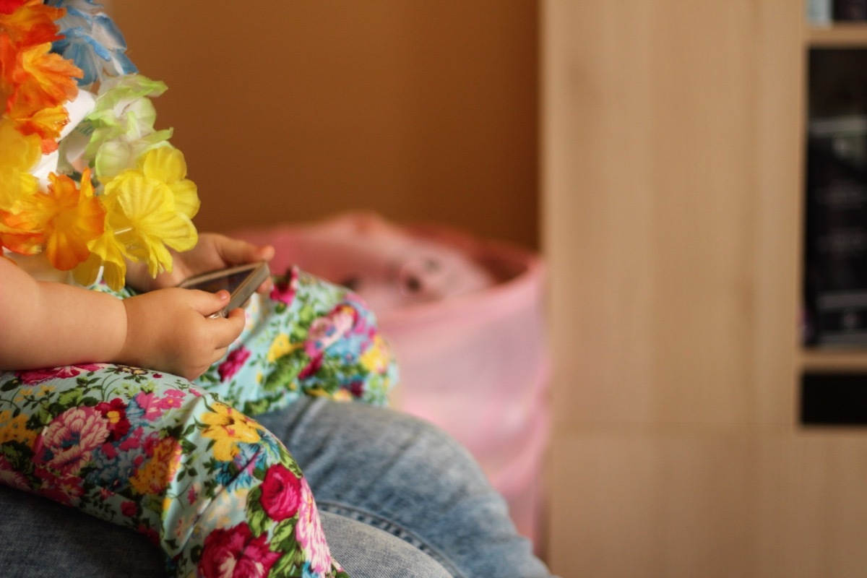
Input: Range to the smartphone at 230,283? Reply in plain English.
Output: Approximately 1109 millimeters.
